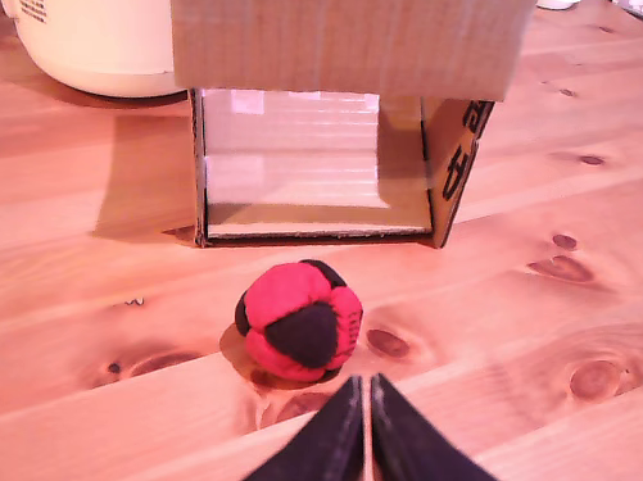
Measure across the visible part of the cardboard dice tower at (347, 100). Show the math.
Actual span ≈ 14.9 cm
Edge pixels: (190, 100), (502, 100)
Span in the image = 502 - 190 = 312 px
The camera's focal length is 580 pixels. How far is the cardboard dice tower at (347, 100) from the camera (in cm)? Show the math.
Depth = focal length * actual span / span in the image = 580 * 14.9 / 312 = 27.7 cm
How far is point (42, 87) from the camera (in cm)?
42.7
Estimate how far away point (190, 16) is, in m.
0.233
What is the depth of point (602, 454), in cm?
27.3
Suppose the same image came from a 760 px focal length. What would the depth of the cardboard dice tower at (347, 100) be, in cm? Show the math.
Depth = focal length * actual span / span in the image = 760 * 14.9 / 312 = 36.3 cm
